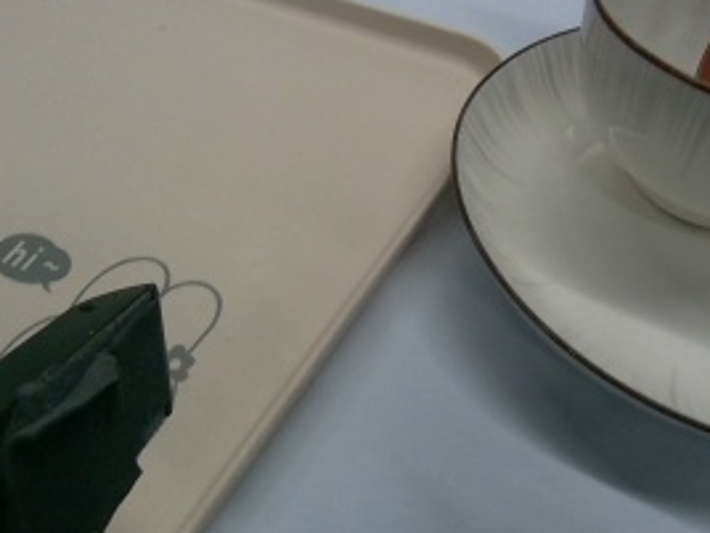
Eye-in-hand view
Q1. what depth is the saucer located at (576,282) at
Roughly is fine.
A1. Around 0.18 m

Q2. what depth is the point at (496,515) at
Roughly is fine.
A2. Around 0.15 m

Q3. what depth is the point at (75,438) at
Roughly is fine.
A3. Around 0.07 m

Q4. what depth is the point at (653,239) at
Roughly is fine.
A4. Around 0.19 m

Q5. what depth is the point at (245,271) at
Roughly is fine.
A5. Around 0.20 m

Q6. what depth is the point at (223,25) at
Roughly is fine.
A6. Around 0.29 m

